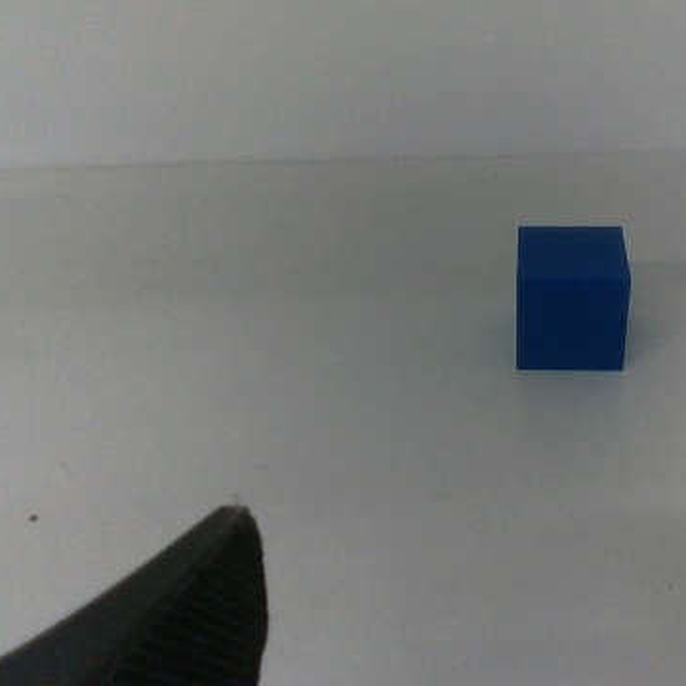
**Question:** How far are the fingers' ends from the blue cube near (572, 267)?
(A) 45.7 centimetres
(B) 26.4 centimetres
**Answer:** B

